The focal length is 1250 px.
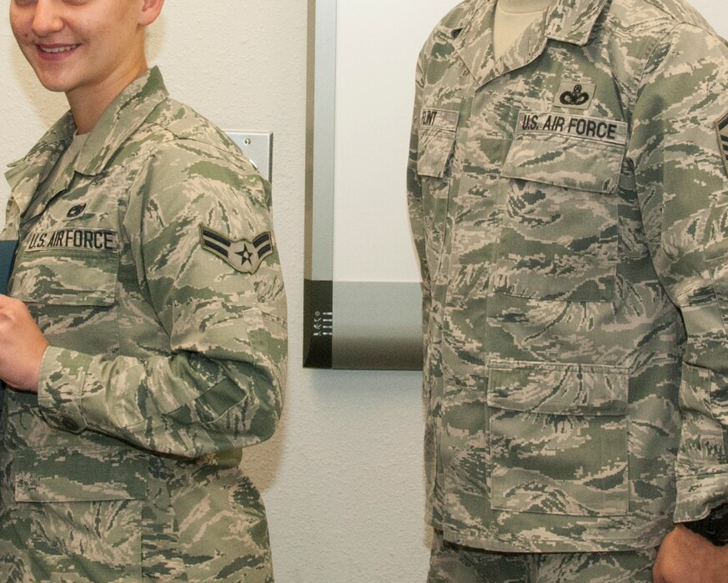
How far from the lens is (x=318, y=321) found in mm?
2100

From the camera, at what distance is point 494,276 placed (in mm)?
1519

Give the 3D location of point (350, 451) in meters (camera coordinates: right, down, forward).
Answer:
(-0.02, 0.27, 2.14)

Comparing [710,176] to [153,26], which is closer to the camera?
[710,176]

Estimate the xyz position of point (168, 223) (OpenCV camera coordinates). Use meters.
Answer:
(-0.21, -0.07, 1.31)

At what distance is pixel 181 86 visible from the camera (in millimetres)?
2103

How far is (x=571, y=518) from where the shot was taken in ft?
4.86

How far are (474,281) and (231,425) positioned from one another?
0.39m

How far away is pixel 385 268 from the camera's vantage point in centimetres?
209

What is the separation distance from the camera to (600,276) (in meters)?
1.49

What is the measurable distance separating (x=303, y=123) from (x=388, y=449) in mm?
571

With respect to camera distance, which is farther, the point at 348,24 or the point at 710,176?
the point at 348,24

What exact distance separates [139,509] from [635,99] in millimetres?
729

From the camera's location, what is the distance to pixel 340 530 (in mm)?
2153

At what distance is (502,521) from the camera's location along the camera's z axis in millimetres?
1509

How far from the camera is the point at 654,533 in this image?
58.1 inches

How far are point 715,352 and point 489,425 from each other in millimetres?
291

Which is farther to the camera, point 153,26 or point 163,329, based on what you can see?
point 153,26

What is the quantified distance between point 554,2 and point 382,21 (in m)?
0.55

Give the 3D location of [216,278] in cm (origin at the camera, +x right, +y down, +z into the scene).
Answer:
(-15, -1, 129)

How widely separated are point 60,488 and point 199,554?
17 centimetres
